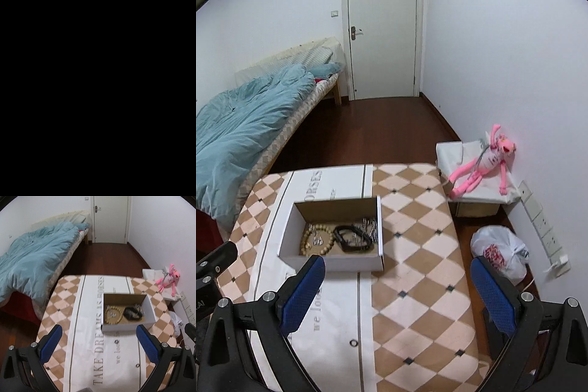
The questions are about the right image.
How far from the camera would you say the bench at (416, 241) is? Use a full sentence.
The depth of the bench at (416, 241) is 13.9 inches.
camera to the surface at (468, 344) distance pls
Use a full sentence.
In camera coordinates, the surface at (468, 344) has a depth of 8.3 inches.
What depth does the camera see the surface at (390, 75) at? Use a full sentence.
From the look of it, the surface at (390, 75) is 78.8 inches from the camera.
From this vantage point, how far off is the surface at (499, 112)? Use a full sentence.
From where the picture was taken, the surface at (499, 112) is about 30.1 inches away.
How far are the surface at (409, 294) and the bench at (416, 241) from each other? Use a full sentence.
The real-world distance between the surface at (409, 294) and the bench at (416, 241) is approximately 4.1 inches.
